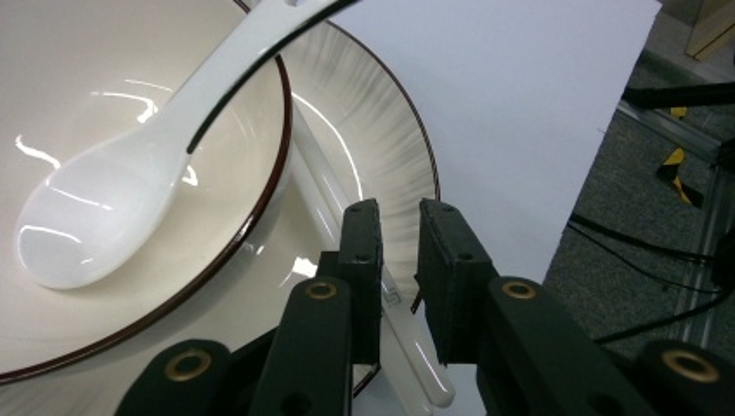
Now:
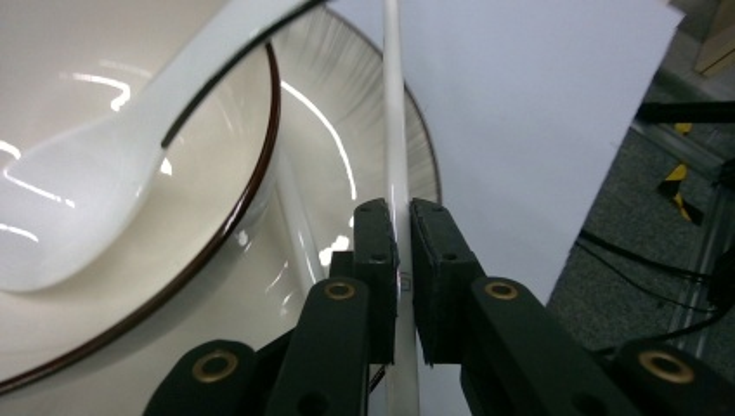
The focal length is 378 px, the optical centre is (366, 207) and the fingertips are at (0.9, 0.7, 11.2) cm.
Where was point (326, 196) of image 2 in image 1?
[334, 192]
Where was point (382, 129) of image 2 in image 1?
[381, 127]
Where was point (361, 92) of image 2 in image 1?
[360, 94]
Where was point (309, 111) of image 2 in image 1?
[314, 114]
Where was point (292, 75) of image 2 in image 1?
[296, 82]
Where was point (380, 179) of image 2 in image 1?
[381, 175]
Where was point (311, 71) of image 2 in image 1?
[312, 77]
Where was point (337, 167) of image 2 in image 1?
[342, 164]
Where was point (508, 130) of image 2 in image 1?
[499, 124]
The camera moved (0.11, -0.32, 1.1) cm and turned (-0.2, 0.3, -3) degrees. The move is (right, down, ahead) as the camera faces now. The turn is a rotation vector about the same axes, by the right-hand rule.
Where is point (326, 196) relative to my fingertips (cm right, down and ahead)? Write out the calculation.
Same point in image 1: (334, 192)
Lens distortion: small
Corrected for the turn = (334, 192) rotated by (0.2, -0.3, 3) degrees = (333, 189)
Disparity in x = 333 − 326 = 7 px, too small to triangulate
Depth by eye ≈ 14.3 cm
Right of the camera = (x − centre x) × depth ÷ focal length = (326 − 366) × 14.3 ÷ 378 = -1.5 cm
Down from the camera = (y − centre y) × depth ÷ focal length = (196 − 207) × 14.3 ÷ 378 = -0.4 cm
From the fingertips = (right, down, depth) − fingertips = (-1.5, -0.4, 14.3) − (0.9, 0.7, 11.2) = (-2.4, -1.1, 3.1) cm
Is that point where the fingertips would close? no
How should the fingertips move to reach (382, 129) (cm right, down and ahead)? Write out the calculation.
Same point in image 1: (381, 127)
Lens distortion: small
Corrected for the turn = (381, 127) rotated by (0.2, -0.3, 3) degrees = (383, 126)
Disparity in y = 126 − 129 = -3 px, too small to triangulate
Depth by eye ≈ 14.3 cm
Right of the camera = (x − centre x) × depth ÷ focal length = (382 − 366) × 14.3 ÷ 378 = 0.6 cm
Down from the camera = (y − centre y) × depth ÷ focal length = (129 − 207) × 14.3 ÷ 378 = -3.0 cm
From the fingertips = (right, down, depth) − fingertips = (0.6, -3.0, 14.3) − (0.9, 0.7, 11.2) = (-0.3, -3.7, 3.1) cm
Is that point where the fingertips would close? no
